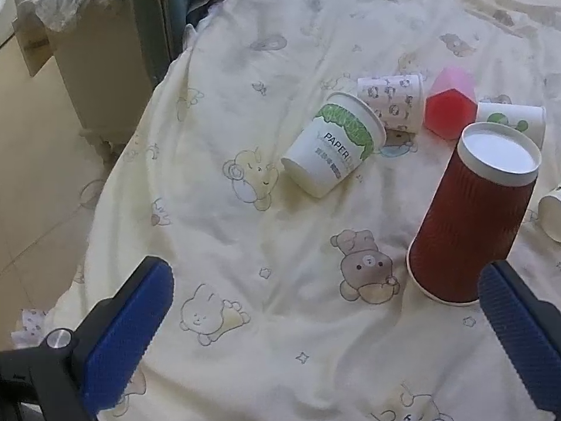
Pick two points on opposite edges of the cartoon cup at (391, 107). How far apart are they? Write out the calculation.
Actual span ≈ 6.0 cm
Endpoints: (389, 76), (393, 130)
Span in the image = sqrt((393 - 389)^2 + (130 - 76)^2) = 54 px
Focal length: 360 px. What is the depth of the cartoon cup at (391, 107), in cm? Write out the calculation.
Distance = focal length * actual span / span in the image = 360 * 6.0 / 54 = 40.0 cm
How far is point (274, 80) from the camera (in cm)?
42.8
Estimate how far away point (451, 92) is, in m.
0.39
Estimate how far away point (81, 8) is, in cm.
61.2
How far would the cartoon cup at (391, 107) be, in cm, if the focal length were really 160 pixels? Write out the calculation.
Distance = focal length * actual span / span in the image = 160 * 6.0 / 54 = 17.8 cm
